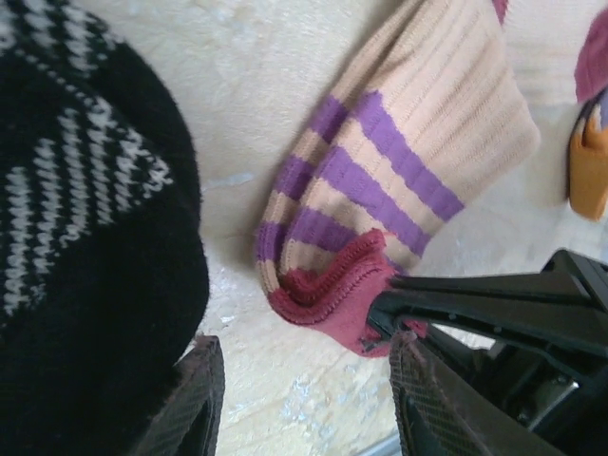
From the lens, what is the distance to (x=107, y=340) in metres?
0.066

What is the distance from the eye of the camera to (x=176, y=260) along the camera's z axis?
2.67 inches

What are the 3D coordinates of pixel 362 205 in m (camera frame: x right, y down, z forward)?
(0.022, -0.007, 0.132)

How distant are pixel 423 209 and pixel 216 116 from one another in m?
0.097

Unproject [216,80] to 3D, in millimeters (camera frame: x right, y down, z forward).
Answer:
(-22, -37, 95)

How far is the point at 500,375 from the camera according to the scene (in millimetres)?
146

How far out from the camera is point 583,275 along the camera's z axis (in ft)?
0.476

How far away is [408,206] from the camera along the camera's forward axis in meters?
0.149

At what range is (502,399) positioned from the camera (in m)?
0.139

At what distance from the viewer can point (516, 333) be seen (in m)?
0.127

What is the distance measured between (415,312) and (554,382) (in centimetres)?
5.0

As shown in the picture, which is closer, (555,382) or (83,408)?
(83,408)

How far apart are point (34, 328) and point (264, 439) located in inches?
4.67

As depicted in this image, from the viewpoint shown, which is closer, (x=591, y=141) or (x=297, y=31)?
(x=297, y=31)

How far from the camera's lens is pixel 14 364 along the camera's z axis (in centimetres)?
6.0

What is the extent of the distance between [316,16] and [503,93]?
3.35 inches

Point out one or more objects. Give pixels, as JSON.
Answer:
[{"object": "black-and-white sock", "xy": [85, 237]}]

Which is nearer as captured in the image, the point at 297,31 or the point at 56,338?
the point at 56,338
